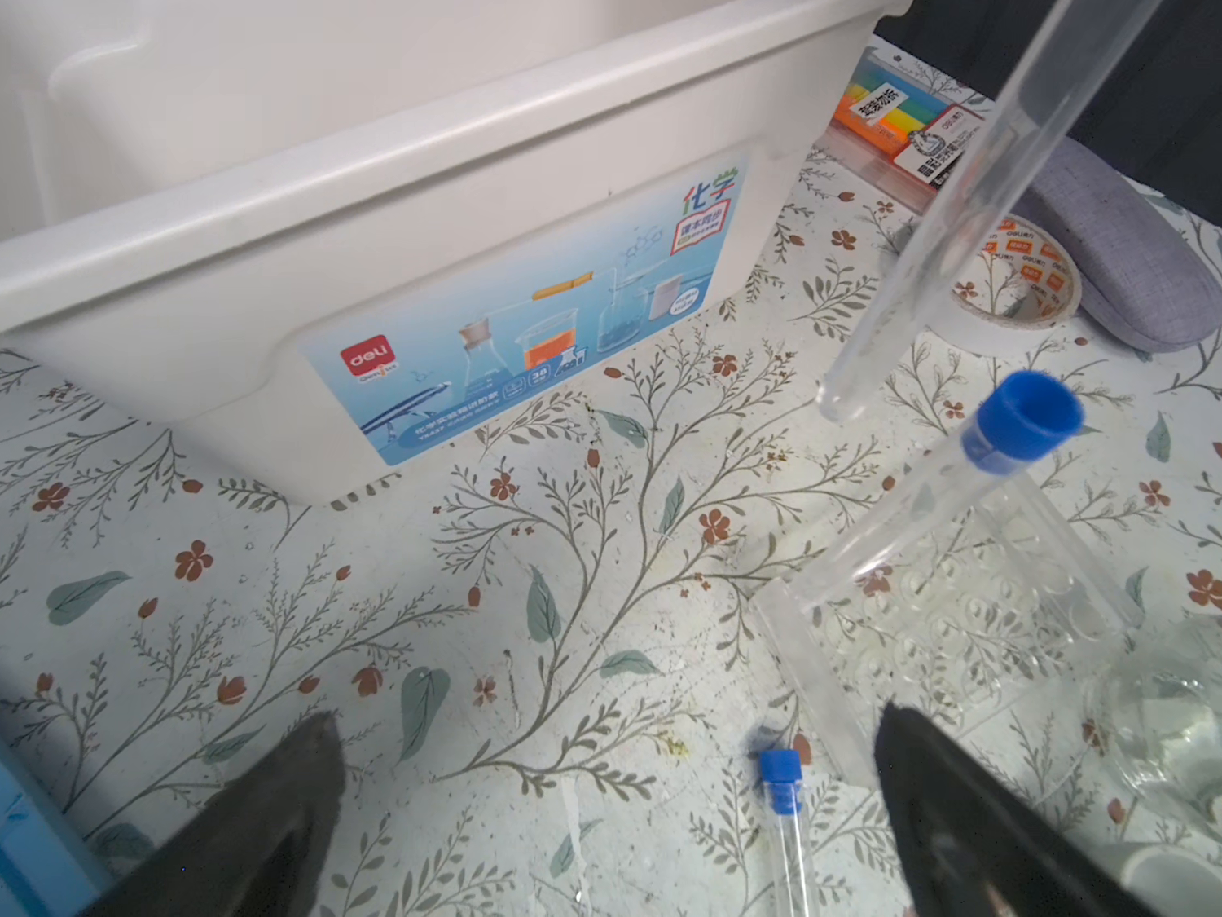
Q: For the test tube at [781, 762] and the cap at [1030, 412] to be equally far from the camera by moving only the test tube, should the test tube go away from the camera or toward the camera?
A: toward the camera
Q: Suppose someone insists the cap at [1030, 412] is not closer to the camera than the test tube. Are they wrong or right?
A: wrong
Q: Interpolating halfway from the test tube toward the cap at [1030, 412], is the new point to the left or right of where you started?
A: right
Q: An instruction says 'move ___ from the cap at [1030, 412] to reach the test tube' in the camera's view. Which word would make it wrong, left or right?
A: right
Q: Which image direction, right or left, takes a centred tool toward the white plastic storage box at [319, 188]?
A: left
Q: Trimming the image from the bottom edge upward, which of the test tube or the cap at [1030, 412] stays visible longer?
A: the cap
